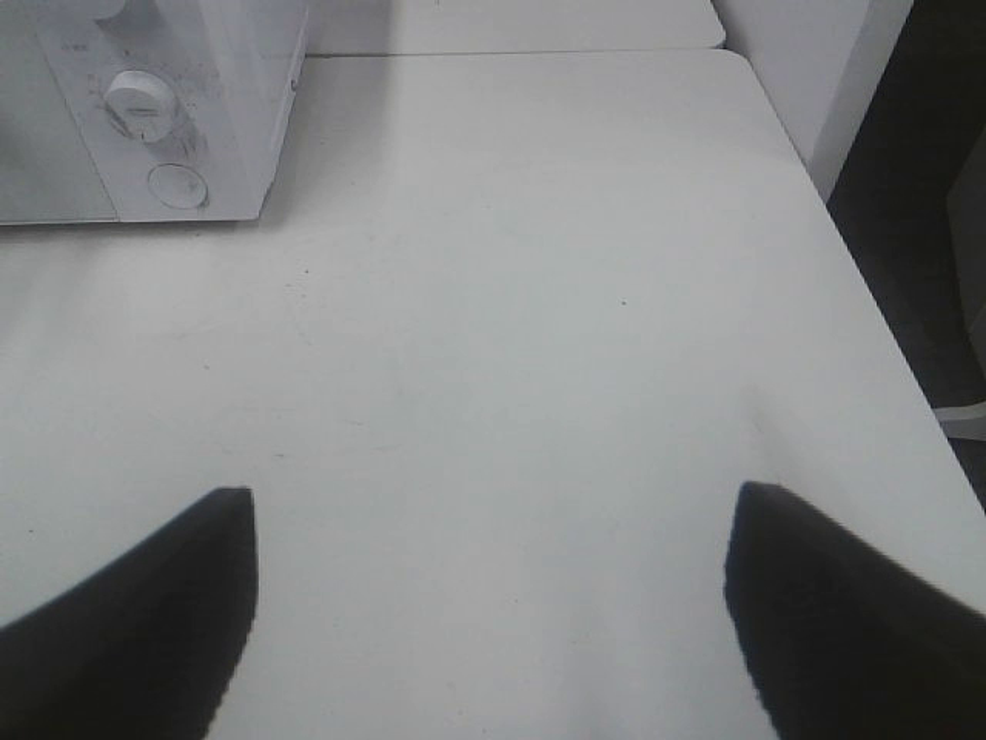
find the forward offset of the microwave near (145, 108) from the fingertips along the gripper's pointing direction
[A] 14 in
[B] 27 in
[A] 14 in
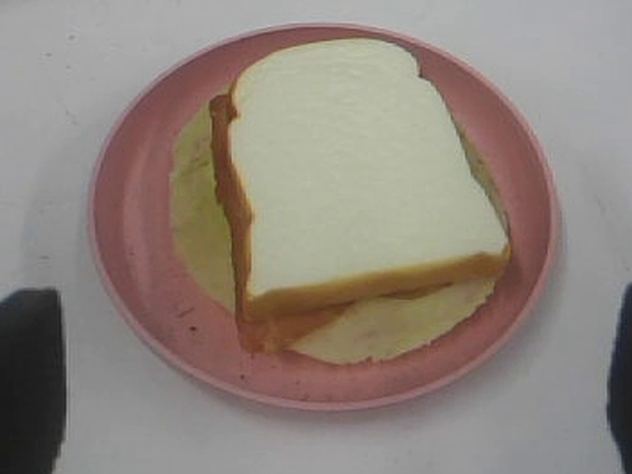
find the forward offset of the pink plate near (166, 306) from the fingertips along the gripper's pointing direction
[A] 9 in
[B] 5 in
[A] 9 in
